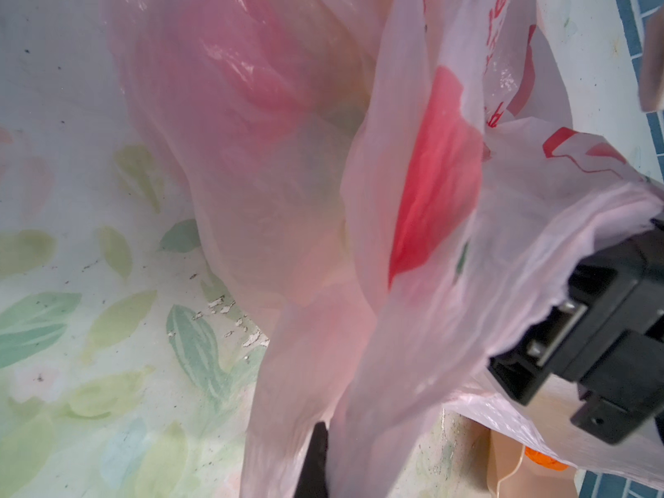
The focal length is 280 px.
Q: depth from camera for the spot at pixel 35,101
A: Its depth is about 5.0 inches.
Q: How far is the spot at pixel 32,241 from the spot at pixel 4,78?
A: I'd say 2.6 inches.
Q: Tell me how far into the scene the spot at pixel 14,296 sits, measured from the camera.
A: Depth: 4.9 inches.
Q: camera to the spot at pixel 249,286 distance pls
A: Approximately 7.1 inches.
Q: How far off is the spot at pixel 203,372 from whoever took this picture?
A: Close to 6.6 inches.
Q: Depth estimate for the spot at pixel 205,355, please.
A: Looks like 6.6 inches.
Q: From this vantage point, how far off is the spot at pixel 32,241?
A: I'd say 5.0 inches.
